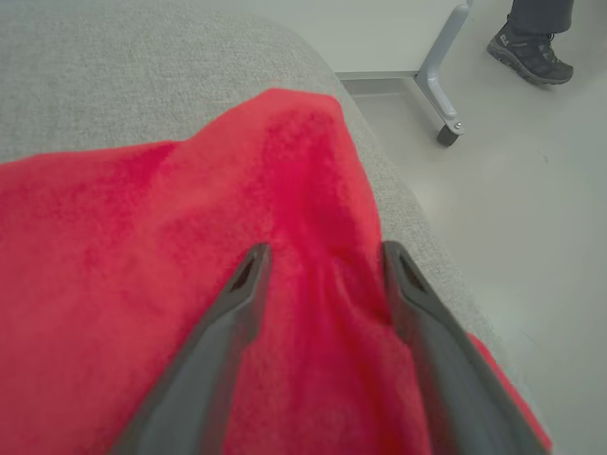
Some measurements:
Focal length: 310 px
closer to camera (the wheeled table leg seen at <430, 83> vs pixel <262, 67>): pixel <262, 67>
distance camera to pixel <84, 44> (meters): 0.19
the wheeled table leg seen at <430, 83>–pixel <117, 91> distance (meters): 0.80
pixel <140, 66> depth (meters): 0.19
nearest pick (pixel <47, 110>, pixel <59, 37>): pixel <47, 110>
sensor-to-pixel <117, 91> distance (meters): 0.17
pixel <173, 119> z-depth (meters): 0.17
